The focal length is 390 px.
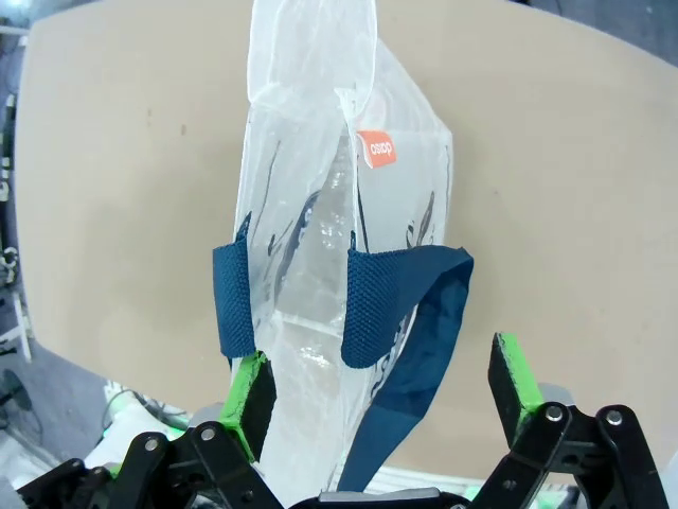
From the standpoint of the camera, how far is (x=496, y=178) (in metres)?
0.364

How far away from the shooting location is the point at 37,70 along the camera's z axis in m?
0.490

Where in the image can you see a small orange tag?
(380,148)

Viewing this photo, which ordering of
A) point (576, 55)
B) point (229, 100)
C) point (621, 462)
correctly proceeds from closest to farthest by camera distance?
point (621, 462) → point (576, 55) → point (229, 100)

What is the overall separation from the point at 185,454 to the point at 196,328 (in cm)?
43.9

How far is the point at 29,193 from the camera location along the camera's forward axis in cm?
55.0

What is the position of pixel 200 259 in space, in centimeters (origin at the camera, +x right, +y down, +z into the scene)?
(-16.9, -0.9, 47.5)

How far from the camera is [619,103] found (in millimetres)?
306

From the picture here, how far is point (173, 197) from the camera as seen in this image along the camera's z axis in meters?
0.468

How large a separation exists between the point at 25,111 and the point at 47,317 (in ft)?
1.309

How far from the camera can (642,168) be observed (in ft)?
1.030

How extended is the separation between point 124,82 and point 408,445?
63.1cm

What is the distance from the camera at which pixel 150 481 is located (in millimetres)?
76

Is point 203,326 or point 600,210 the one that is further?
point 203,326

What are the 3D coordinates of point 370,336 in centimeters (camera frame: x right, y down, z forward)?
(1.2, 2.3, 12.4)

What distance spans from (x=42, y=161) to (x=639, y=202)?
0.872 meters

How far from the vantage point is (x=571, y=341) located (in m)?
0.376

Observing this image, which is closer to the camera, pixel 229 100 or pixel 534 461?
pixel 534 461
